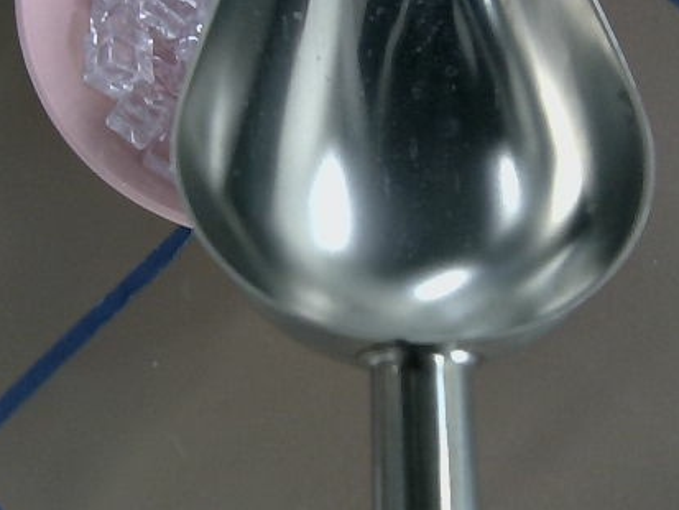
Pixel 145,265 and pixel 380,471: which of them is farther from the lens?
pixel 145,265

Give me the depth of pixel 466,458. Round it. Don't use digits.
twelve centimetres

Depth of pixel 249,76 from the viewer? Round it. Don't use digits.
fifteen centimetres

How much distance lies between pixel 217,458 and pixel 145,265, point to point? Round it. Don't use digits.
nine centimetres

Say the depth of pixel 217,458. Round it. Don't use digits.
thirty-five centimetres

